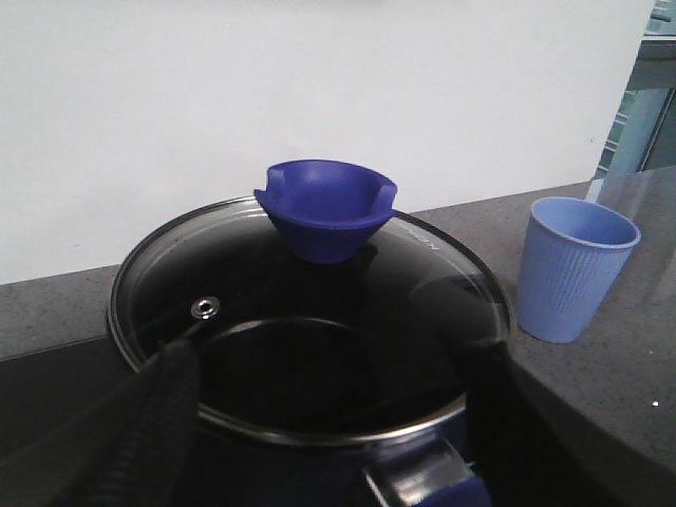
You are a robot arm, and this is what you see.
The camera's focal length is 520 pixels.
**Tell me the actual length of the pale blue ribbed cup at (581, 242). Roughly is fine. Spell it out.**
twelve centimetres

